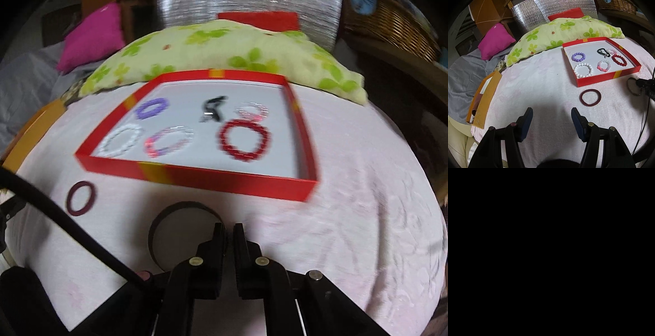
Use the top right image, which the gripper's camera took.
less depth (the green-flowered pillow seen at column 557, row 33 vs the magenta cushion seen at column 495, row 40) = green-flowered pillow
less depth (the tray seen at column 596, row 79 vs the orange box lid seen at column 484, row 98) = tray
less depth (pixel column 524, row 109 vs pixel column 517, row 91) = pixel column 524, row 109
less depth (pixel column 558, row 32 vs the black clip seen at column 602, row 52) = black clip seen at column 602, row 52
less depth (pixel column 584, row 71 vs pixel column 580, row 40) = pixel column 584, row 71
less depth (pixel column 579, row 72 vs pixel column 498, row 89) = pixel column 579, row 72
